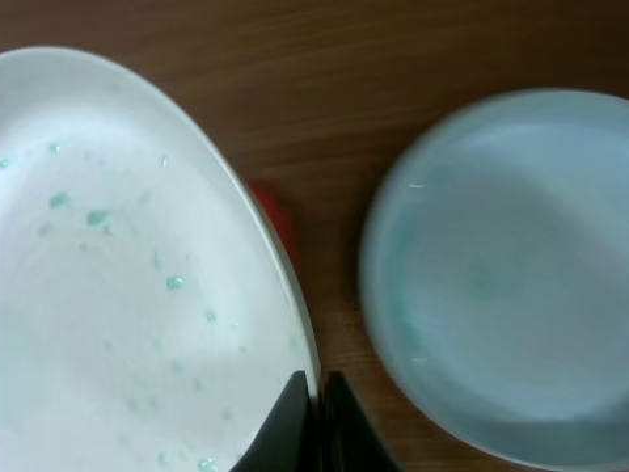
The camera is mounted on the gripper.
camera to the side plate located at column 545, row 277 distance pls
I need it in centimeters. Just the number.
21.7

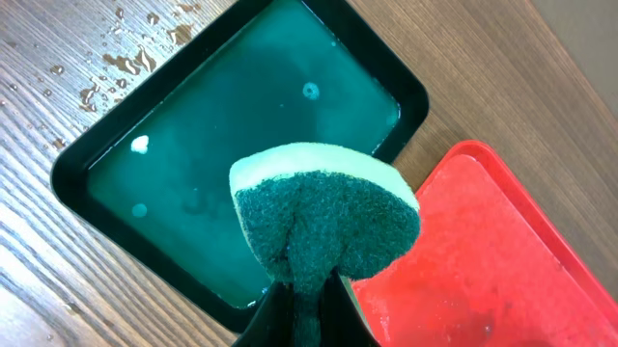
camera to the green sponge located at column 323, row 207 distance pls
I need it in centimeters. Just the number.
7.6

